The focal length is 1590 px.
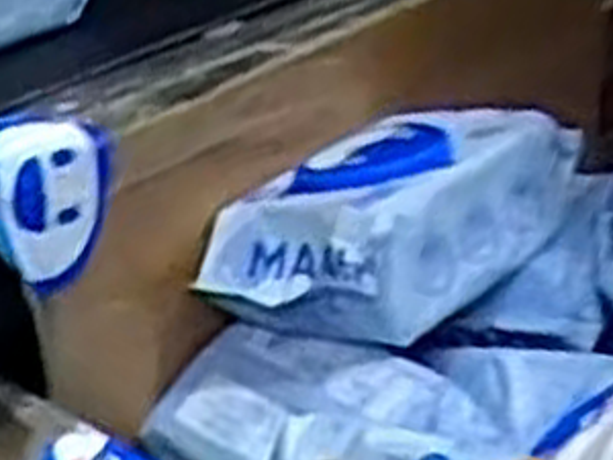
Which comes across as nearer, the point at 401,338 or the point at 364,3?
the point at 401,338

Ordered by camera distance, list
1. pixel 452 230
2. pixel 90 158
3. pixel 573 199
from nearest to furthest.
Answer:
pixel 90 158 < pixel 452 230 < pixel 573 199

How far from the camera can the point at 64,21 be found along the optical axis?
0.93 meters

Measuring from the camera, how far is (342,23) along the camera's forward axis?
99.6cm

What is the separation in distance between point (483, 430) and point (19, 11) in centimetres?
34.5

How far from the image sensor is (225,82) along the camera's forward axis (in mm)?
878

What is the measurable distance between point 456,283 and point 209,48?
0.621 feet

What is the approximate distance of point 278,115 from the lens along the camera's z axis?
0.94 metres

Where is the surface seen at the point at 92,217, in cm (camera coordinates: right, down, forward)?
(-10.9, -0.6, 81.1)

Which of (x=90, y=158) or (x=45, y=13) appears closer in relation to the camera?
(x=90, y=158)

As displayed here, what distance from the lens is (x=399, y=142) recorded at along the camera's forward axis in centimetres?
94.1

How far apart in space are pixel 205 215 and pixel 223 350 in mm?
78

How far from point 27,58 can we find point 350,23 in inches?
9.46

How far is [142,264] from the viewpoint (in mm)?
875

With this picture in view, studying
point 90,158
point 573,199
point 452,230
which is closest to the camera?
point 90,158

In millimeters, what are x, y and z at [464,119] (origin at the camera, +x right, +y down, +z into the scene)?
(92, -65, 963)

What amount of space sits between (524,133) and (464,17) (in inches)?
6.60

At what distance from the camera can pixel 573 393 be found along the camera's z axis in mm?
894

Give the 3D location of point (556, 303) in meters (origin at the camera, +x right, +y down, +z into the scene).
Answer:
(0.143, 0.042, 0.951)

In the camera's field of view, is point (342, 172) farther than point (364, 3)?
No

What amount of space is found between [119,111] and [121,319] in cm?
11.5

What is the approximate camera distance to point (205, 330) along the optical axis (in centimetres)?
93.5

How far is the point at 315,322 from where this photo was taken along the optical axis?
2.853ft
